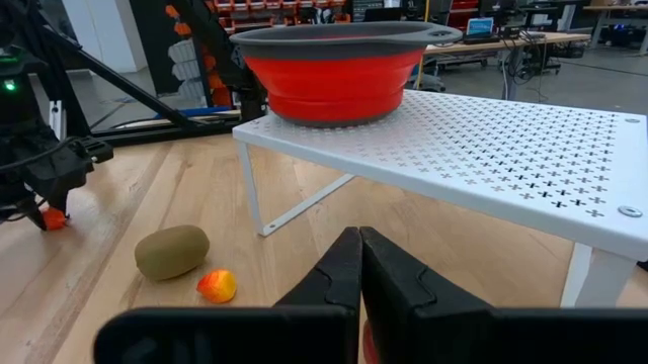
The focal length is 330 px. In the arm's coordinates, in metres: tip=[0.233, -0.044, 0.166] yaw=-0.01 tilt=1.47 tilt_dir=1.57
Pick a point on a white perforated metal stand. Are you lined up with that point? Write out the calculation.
White perforated metal stand: at (539, 165)
Where the gripper would land if lowered vertically: below the picture
Gap right in the picture ≈ 0.130 m
Gap up in the picture ≈ 0.112 m
Picture right, in the arm's axes = (cos(yaw), sin(yaw)) = (cos(-0.01), sin(-0.01)) = (1.000, -0.010)
Picture up, in the arm's axes = (-sin(yaw), cos(yaw)) = (0.010, 1.000)
Move = gap right × picture right + gap up × picture up = 0.130 × (1.000, -0.010) + 0.112 × (0.010, 1.000) = (0.131, 0.111) m
Goal = tip + move = (0.233, -0.044) + (0.131, 0.111) = (0.364, 0.067) m
Distance to move = √(0.131² + 0.111²) = 0.172 m
Lined up (within 0.02 m)? 0.172 ≥ 0.02, so no
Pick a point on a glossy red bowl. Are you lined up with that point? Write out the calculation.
Glossy red bowl: at (331, 69)
Where the gripper would land if lowered vertically: below the picture
Gap right in the picture ≈ -0.005 m
Gap up in the picture ≈ 0.171 m
Picture right, in the arm's axes = (cos(yaw), sin(yaw)) = (cos(-0.01), sin(-0.01)) = (1.000, -0.010)
Picture up, in the arm's axes = (-sin(yaw), cos(yaw)) = (0.010, 1.000)
Move = gap right × picture right + gap up × picture up = -0.005 × (1.000, -0.010) + 0.171 × (0.010, 1.000) = (-0.003, 0.171) m
Goal = tip + move = (0.233, -0.044) + (-0.003, 0.171) = (0.230, 0.127) m
Distance to move = √((-0.003)² + 0.171²) = 0.171 m
Lined up (within 0.02 m)? 0.171 ≥ 0.02, so no
